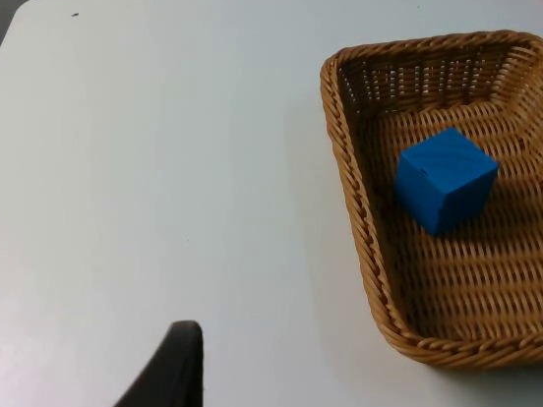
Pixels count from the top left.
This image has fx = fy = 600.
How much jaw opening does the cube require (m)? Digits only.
0.071

